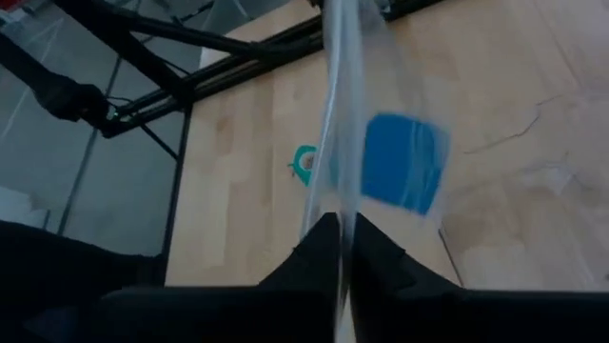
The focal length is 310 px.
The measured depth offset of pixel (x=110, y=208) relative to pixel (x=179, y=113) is one hundred eighteen centimetres.
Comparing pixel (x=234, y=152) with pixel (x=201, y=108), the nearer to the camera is pixel (x=234, y=152).
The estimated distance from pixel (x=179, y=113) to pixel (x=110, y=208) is one hundred fifty-four centimetres.
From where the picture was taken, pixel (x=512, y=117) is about thirty-seven centimetres away.
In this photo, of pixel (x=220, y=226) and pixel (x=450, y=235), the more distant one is pixel (x=220, y=226).
